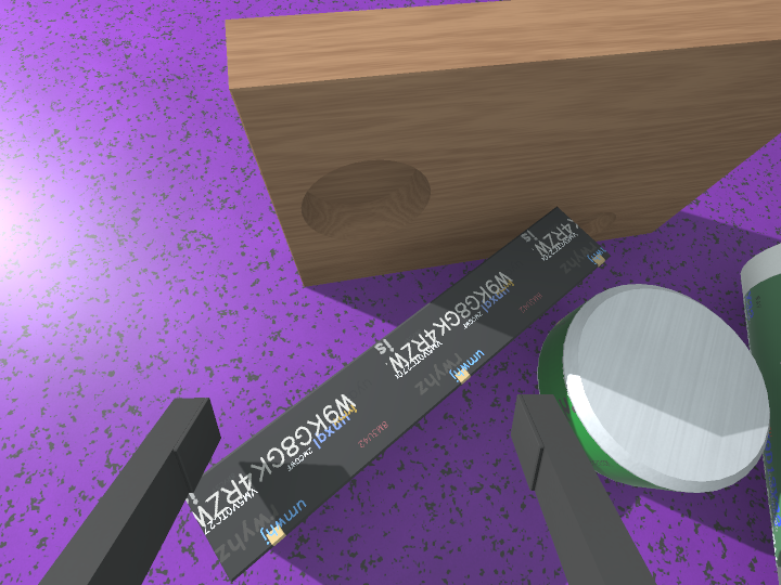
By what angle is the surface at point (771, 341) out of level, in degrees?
85 degrees
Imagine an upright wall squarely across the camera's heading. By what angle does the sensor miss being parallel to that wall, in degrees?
67 degrees
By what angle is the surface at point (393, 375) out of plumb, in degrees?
90 degrees
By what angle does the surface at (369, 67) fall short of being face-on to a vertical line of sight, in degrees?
0 degrees
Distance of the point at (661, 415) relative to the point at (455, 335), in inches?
3 inches
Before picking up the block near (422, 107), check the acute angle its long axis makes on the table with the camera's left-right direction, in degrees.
11 degrees
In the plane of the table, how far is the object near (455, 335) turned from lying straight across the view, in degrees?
39 degrees
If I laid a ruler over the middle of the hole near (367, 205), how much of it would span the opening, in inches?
2 inches
